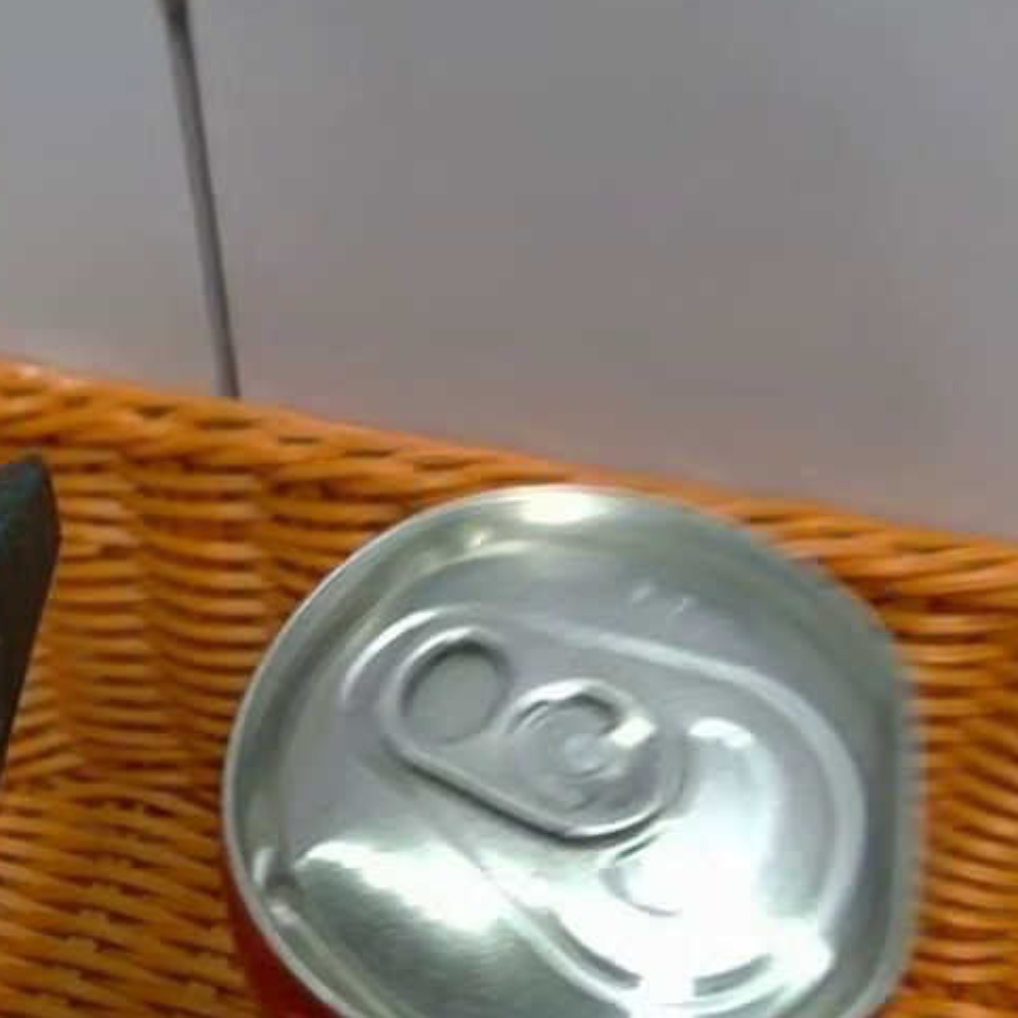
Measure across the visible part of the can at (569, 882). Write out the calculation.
Actual size ~ 5.1 cm
Endpoints: (225, 878), (912, 887)
Apparent size = sqrt((912 - 225)**2 + (887 - 878)**2) = 687 px
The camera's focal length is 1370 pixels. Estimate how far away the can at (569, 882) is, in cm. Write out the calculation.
Distance = focal length * actual size / apparent size = 1370 * 5.1 / 687 = 10.2 cm
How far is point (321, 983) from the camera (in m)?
0.095
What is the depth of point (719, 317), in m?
0.209
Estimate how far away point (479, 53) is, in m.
0.186
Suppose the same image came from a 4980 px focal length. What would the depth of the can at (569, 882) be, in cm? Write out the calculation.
Distance = focal length * actual size / apparent size = 4980 * 5.1 / 687 = 37.0 cm
